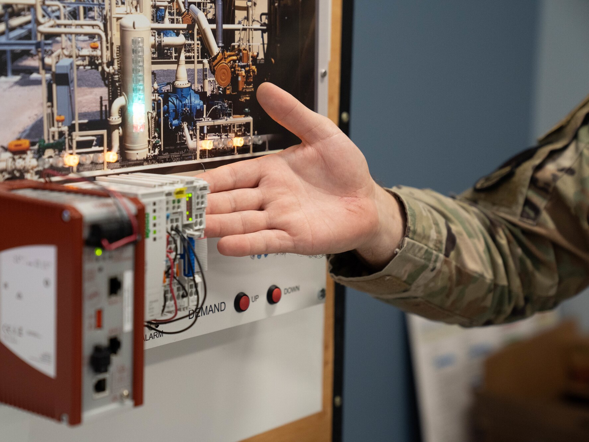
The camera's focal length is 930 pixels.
the depth at the white label sticker at <26, 303>? Use inches. A rough figure will do. 24 in
What's the z-distance of the black connector at <108, 231> from the camera? Use inches. A rough figure will do. 24 in
